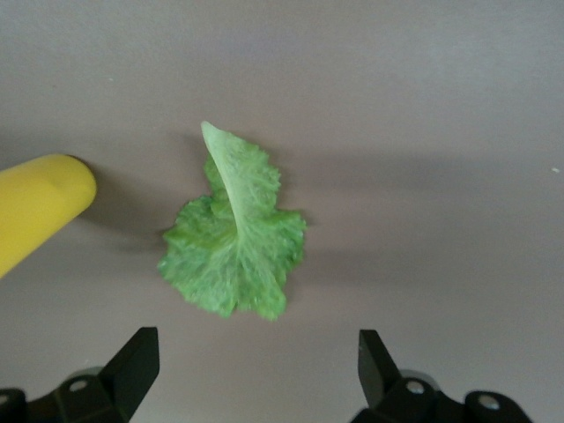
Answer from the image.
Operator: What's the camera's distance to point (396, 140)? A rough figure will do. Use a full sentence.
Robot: The estimated depth of point (396, 140) from the camera is 27cm.
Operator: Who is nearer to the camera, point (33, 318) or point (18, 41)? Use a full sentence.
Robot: Of point (33, 318) and point (18, 41), the lower depth value goes to point (18, 41).
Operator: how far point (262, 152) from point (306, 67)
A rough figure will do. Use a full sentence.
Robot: Measured in 3D, the distance from point (262, 152) to point (306, 67) is 7cm.
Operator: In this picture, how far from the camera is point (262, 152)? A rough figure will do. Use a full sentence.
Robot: From the lens, point (262, 152) is about 24cm away.
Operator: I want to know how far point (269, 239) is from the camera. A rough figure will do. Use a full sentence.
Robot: The distance between the lens and point (269, 239) is 27cm.
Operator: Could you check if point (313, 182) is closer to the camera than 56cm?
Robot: yes
